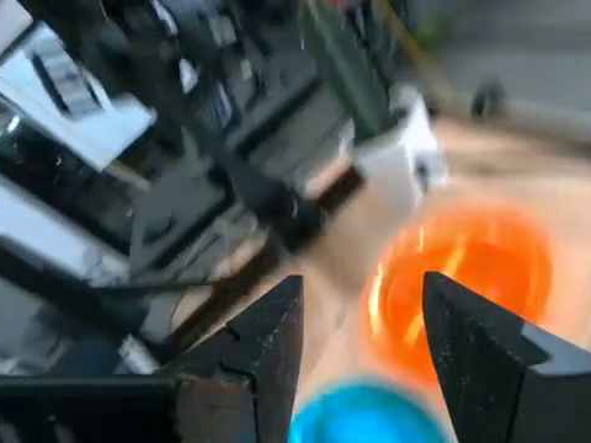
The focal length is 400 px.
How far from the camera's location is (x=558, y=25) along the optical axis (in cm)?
224.9

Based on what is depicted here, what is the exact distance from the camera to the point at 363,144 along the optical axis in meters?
0.61

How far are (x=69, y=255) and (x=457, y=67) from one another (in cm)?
328.3

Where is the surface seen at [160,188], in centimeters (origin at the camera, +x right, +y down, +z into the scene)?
(-48.6, -11.9, 149.6)

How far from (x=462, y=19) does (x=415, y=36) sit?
38.5 cm

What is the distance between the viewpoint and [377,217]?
0.69 metres

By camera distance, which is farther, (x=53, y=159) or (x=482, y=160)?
(x=53, y=159)

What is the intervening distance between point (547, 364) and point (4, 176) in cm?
394.1

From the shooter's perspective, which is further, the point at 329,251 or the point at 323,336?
the point at 329,251

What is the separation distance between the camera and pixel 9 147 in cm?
319.8

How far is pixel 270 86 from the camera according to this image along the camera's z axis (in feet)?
3.67

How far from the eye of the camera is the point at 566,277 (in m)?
0.27

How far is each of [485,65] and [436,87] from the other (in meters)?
0.33

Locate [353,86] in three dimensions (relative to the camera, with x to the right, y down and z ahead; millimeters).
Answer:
(81, -185, 543)

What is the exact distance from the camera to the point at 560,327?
0.25 m

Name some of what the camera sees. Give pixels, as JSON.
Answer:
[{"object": "orange plate", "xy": [466, 283]}]

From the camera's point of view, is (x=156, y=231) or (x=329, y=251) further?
(x=156, y=231)

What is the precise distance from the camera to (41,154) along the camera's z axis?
3239mm
